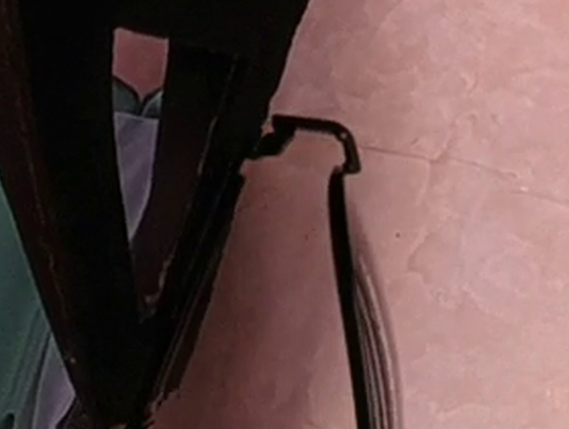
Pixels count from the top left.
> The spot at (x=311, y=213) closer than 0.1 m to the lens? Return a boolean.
False
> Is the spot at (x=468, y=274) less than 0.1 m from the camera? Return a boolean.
False
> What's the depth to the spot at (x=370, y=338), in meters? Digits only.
0.258
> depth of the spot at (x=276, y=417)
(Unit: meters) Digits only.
0.256
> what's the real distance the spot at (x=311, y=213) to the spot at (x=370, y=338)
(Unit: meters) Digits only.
0.054
